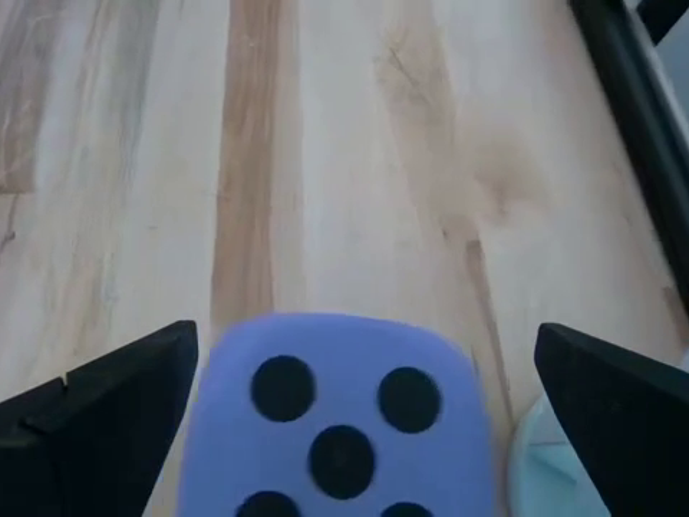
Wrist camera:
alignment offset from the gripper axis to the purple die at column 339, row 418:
left: 0.7 centimetres and down: 2.4 centimetres
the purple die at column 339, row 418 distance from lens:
11.9 centimetres
